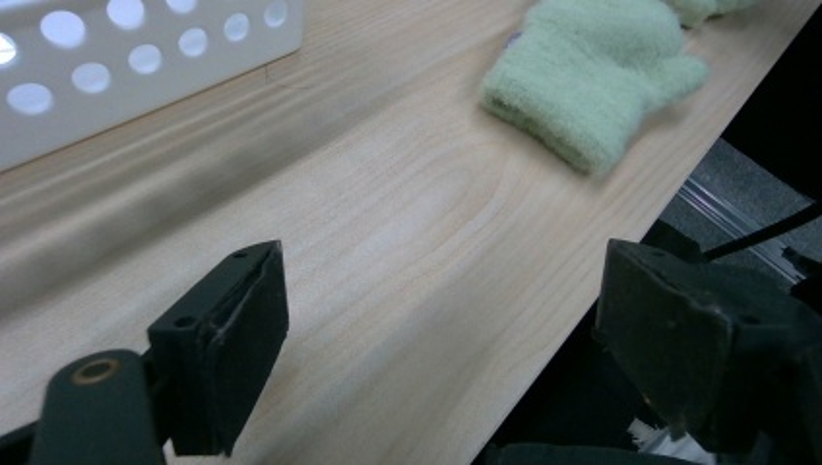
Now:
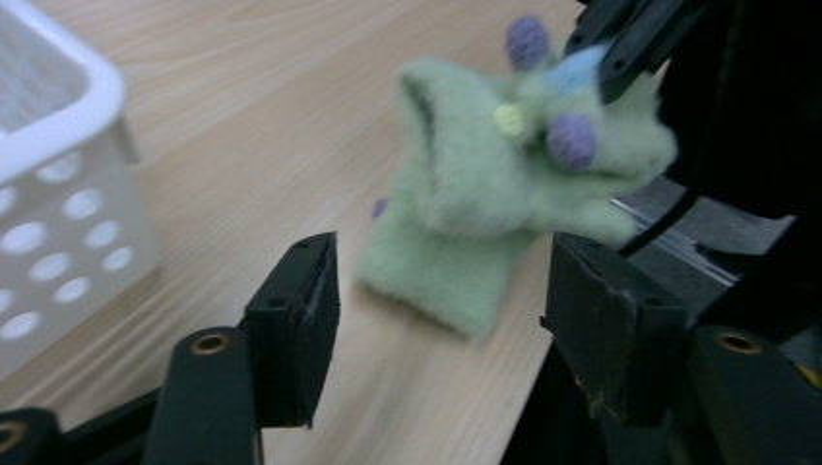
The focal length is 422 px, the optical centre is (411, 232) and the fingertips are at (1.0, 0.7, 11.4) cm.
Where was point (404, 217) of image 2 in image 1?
[542, 42]
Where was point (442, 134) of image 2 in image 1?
out of view
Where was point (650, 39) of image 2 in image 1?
out of view
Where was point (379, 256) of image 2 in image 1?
[513, 71]
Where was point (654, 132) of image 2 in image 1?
out of view
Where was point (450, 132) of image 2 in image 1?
out of view
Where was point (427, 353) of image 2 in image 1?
[544, 178]
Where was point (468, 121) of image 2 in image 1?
out of view
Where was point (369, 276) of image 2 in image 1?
[502, 87]
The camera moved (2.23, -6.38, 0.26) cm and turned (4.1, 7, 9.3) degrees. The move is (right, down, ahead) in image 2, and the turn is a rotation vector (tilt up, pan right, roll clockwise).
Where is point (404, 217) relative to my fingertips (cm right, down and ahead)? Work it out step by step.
In image 1: (542, 42)
Lens distortion: small
With the camera's turn undone = (542, 42) rotated by (-4.1, -7, -9.3) degrees = (457, 68)
Disparity in y = 68 - 217 = -149 px
Pixels from centre = 68 - 232 = -164 px
Depth = (focal length * move down - pixels from centre * move ahead) / disparity = (422 * (-6.38) - (-164) * 0.26) / (-149) = (-2692.36 - (-42.64)) / (-149) = -2649.72 / (-149) = 17.8 cm
Right of the camera = (x - centre x) * depth / focal length = (404 - 411) * 17.8 / 422 = -0.3 cm
Down from the camera = (y - centre y) * depth / focal length = (217 - 232) * 17.8 / 422 = -0.6 cm
Offset = (right, down, depth) - fingertips = (-0.3, -0.6, 17.8) - (1.0, 0.7, 11.4) = (-1.3, -1.3, 6.4) cm
Between the fingers? no
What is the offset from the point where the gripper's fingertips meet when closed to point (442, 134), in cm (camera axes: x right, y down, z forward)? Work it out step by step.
In image 1: out of view, so can't triangulate
Estimated depth ~ 12.5 cm
Right of the camera = (x - centre x) * depth / focal length = (442 - 411) * 12.5 / 422 = 0.9 cm
Down from the camera = (y - centre y) * depth / focal length = (134 - 232) * 12.5 / 422 = -2.9 cm
Offset = (right, down, depth) - fingertips = (0.9, -2.9, 12.5) - (1.0, 0.7, 11.4) = (-0.1, -3.6, 1.1) cm
Between the fingers? no
